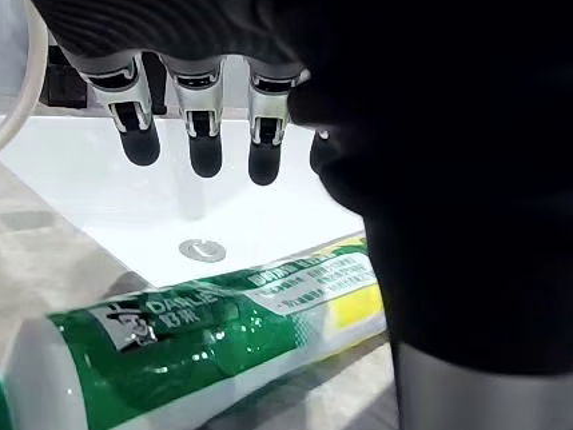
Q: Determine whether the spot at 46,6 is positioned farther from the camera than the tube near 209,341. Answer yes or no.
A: no
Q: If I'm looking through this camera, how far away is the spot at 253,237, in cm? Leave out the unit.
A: 48.1
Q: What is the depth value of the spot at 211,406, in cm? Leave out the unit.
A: 9.2
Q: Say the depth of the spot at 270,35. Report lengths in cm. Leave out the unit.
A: 7.0
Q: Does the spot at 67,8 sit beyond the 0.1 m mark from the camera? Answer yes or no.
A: no
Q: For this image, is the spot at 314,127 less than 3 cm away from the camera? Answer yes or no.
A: no
